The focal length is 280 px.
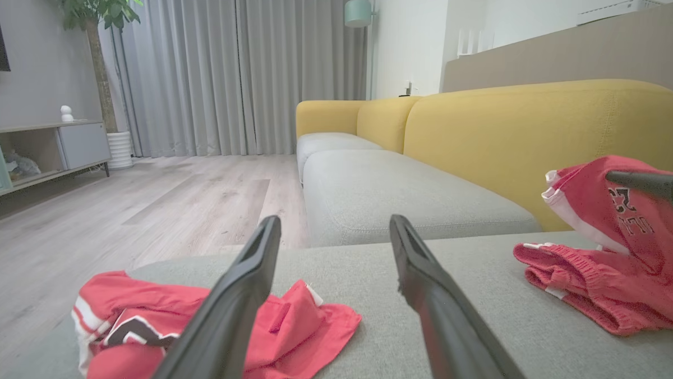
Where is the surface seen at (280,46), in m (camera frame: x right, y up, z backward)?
(-0.680, 1.729, -3.372)

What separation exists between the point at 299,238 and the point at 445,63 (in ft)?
4.833

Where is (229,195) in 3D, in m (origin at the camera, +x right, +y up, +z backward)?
(-0.755, -0.045, -1.932)

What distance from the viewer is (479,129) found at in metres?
1.011

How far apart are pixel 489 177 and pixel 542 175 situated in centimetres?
20.3

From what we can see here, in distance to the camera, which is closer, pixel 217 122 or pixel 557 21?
pixel 557 21

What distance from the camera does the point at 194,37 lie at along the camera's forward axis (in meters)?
3.187

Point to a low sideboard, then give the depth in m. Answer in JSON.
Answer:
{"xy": [37, 153], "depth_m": 1.878}

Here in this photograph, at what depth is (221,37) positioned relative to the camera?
10.610 feet

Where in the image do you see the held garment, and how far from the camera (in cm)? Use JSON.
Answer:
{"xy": [603, 282], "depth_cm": 26.2}

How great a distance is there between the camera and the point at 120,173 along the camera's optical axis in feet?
8.343

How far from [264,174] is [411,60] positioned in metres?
1.592

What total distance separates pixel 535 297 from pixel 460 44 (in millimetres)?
1880

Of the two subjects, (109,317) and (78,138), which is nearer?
(109,317)

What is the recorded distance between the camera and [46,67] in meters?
2.153

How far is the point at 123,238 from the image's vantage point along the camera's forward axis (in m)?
1.285

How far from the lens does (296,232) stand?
53.48 inches

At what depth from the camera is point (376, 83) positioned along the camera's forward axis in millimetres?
3185

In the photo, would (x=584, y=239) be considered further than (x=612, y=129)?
No
